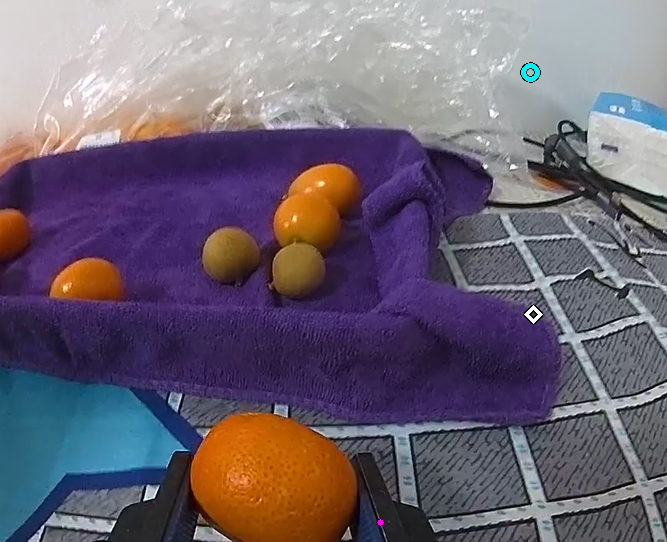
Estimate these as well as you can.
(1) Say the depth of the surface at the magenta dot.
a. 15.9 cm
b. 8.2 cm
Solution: b. 8.2 cm
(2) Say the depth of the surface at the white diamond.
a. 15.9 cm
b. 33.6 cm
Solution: a. 15.9 cm
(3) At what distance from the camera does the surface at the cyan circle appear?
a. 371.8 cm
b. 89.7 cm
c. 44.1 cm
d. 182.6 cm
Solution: c. 44.1 cm
